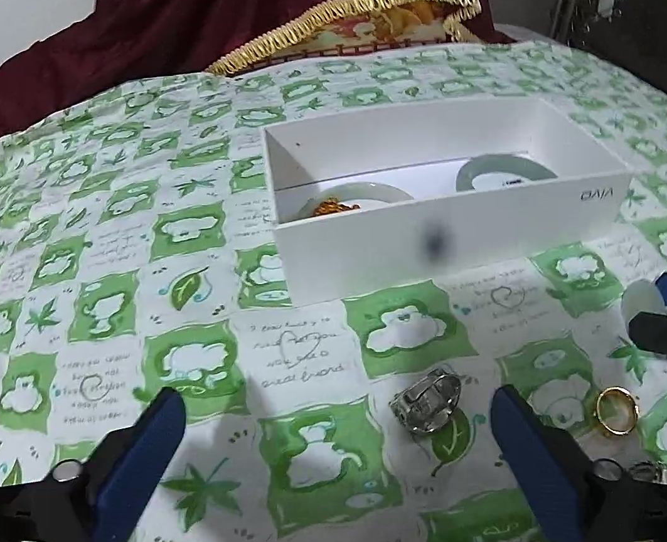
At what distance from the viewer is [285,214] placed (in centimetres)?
21.2

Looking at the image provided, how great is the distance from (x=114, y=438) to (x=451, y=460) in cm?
10.3

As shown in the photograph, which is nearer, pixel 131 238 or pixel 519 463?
pixel 519 463

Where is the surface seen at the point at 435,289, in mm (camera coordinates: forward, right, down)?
(166, 45, 8)

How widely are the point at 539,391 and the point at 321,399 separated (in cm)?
8.3

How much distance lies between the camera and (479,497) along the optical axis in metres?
0.103

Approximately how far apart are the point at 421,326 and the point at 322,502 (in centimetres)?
7.9

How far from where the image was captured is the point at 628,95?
0.341 metres

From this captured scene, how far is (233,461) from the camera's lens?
11.9 centimetres

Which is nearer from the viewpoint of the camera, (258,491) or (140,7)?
(258,491)

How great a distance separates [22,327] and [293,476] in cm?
17.6

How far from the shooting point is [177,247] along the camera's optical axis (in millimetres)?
198

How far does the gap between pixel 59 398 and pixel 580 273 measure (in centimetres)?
25.5

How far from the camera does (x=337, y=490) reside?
0.111 m

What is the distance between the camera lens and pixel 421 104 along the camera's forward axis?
0.206 metres

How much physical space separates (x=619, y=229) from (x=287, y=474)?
0.716 feet

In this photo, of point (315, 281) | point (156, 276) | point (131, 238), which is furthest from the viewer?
point (131, 238)

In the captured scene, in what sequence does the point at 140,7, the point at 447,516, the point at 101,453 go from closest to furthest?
the point at 101,453 < the point at 447,516 < the point at 140,7

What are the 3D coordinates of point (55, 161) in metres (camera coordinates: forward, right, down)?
(0.326, -0.300, -0.121)

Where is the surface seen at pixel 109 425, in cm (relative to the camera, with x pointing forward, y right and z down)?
(12.8, -9.1, 6.1)

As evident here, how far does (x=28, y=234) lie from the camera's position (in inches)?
9.06

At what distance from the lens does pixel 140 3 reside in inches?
11.80

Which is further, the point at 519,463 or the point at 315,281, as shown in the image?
the point at 315,281
